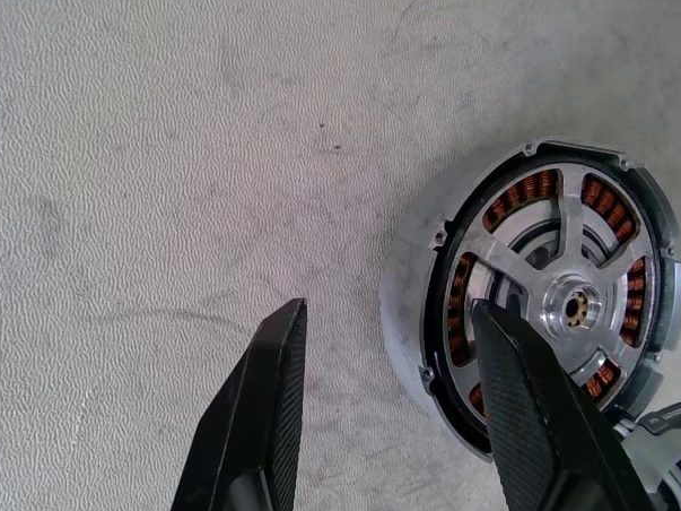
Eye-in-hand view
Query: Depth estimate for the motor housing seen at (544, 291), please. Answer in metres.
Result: 0.127
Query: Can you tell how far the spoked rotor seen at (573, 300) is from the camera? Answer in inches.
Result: 5.1
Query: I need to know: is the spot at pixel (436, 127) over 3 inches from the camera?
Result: Yes.
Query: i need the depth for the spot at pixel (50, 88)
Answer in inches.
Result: 4.3
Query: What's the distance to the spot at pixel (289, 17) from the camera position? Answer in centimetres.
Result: 12.6
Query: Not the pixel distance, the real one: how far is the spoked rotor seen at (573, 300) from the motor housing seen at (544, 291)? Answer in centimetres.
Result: 1.1
